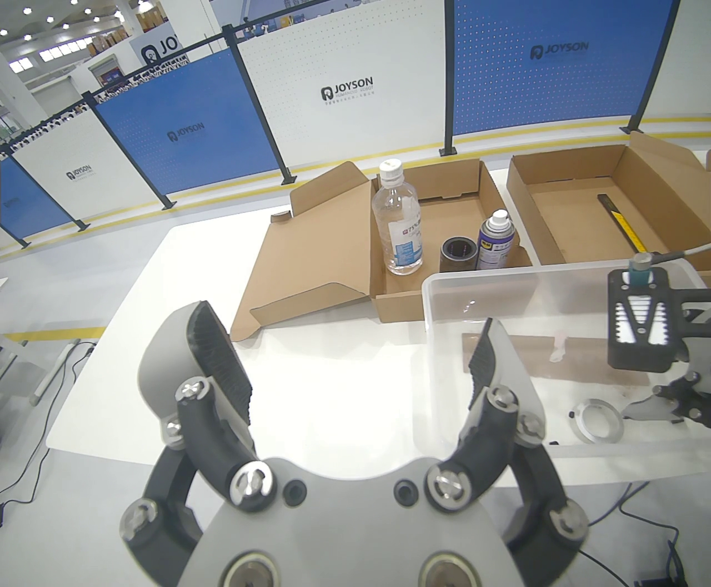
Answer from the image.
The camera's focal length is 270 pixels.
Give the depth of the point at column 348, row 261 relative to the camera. 429 mm
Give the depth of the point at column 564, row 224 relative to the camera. 449 mm
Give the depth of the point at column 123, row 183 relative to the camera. 2871 mm
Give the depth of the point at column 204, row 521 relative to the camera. 302 mm
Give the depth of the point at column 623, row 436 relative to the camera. 263 mm
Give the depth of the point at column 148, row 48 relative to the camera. 2054 mm
